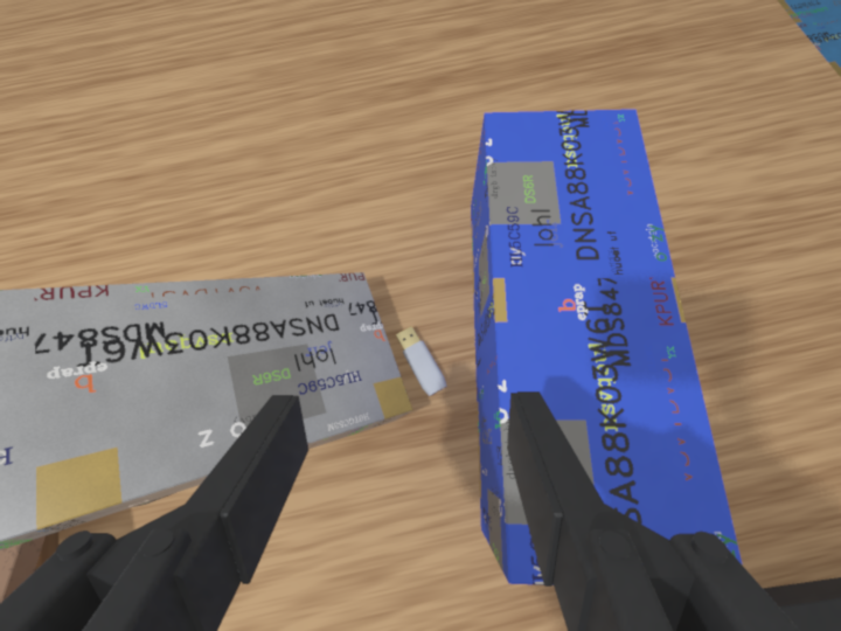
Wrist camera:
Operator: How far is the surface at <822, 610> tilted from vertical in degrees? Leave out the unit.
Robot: 90
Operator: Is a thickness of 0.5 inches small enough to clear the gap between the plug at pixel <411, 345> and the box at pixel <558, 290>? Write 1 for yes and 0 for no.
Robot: 1
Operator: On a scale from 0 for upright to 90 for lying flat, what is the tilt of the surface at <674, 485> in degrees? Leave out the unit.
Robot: 90
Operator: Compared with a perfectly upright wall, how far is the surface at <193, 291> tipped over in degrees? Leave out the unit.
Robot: 57
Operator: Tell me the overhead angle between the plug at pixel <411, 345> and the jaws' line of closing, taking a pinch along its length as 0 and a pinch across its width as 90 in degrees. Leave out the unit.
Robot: 61
